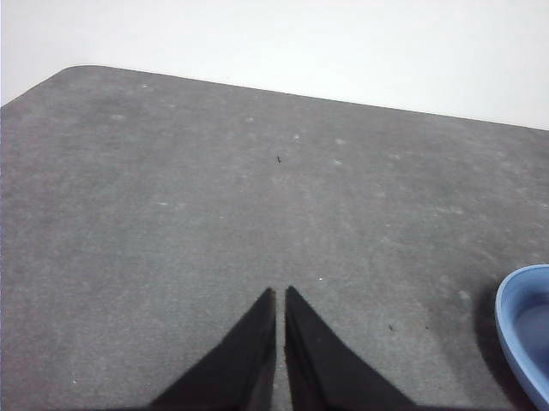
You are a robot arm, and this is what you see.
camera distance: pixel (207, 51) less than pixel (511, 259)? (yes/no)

No

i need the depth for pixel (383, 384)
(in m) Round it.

0.07 m

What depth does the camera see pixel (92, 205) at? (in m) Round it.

0.34 m

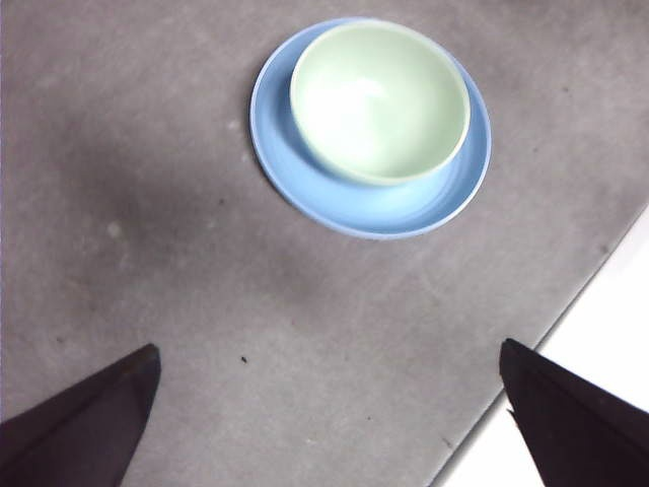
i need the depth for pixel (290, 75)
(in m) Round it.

0.39 m

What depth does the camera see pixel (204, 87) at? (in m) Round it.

0.39 m

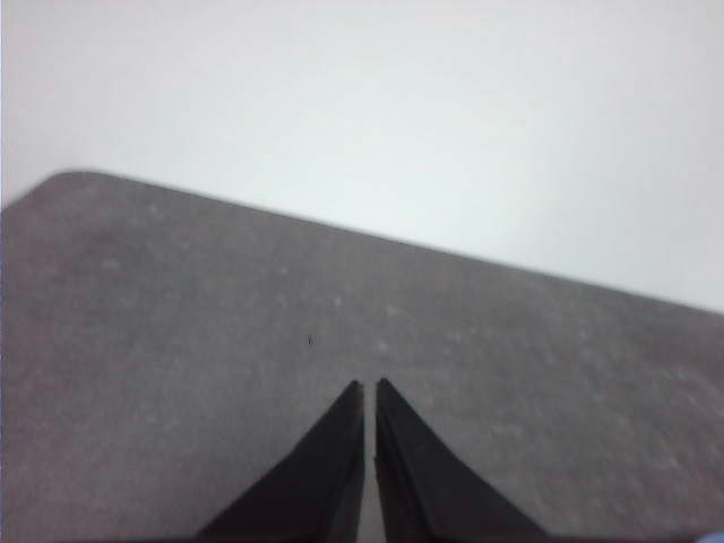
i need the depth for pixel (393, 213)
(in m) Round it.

0.74 m

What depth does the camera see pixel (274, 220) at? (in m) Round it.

0.71 m

